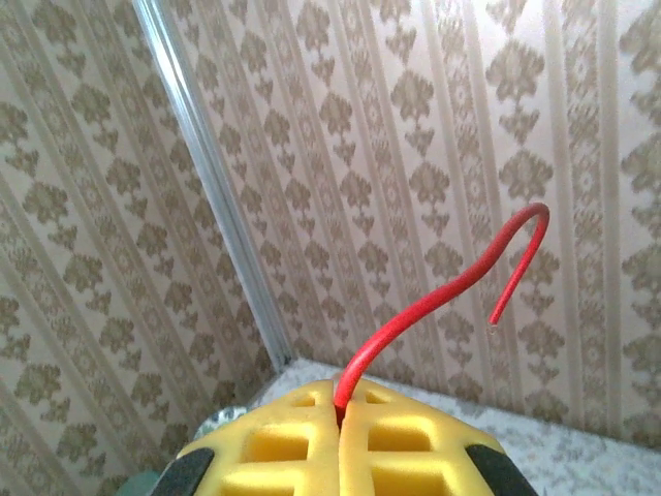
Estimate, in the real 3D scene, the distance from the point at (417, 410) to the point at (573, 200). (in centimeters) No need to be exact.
54

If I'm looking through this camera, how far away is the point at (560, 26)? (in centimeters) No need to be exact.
45

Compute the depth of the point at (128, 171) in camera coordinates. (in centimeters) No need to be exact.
77

